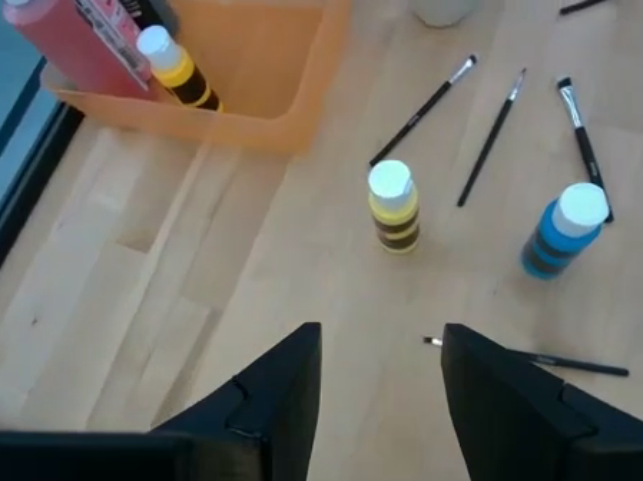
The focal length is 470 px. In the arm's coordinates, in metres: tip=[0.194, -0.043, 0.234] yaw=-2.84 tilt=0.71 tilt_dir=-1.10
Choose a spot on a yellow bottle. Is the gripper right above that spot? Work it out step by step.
Yellow bottle: pixel (393, 206)
Where the gripper would land: (400, 402)
Gap right in the picture ≈ 0.002 m
Gap up in the picture ≈ 0.115 m
Picture right, in the arm's axes = (cos(yaw), sin(yaw)) = (cos(-2.84), sin(-2.84)) = (-0.955, -0.297)
Picture up, in the arm's axes = (-sin(yaw), cos(yaw)) = (0.297, -0.955)
Move = gap right · picture right + gap up · picture up = 0.002 · (-0.955, -0.297) + 0.115 · (0.297, -0.955) = (0.032, -0.110) m
New position = tip + move = (0.194, -0.043) + (0.032, -0.110) = (0.226, -0.153) m
Length of the move = √(0.032² + (-0.110)²) = 0.115 m
Lined up (within 0.02 m)? 0.115 ≥ 0.02, so no
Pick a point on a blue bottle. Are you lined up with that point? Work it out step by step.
Blue bottle: pixel (563, 231)
Where the gripper would land: (400, 402)
Gap right in the picture ≈ 0.101 m
Gap up in the picture ≈ 0.091 m
Picture right, in the arm's axes = (cos(yaw), sin(yaw)) = (cos(-2.84), sin(-2.84)) = (-0.955, -0.297)
Picture up, in the arm's axes = (-sin(yaw), cos(yaw)) = (0.297, -0.955)
Move = gap right · picture right + gap up · picture up = 0.101 · (-0.955, -0.297) + 0.091 · (0.297, -0.955) = (-0.069, -0.117) m
New position = tip + move = (0.194, -0.043) + (-0.069, -0.117) = (0.125, -0.160) m
Length of the move = √((-0.069)² + (-0.117)²) = 0.136 m
Lined up (within 0.02 m)? 0.136 ≥ 0.02, so no
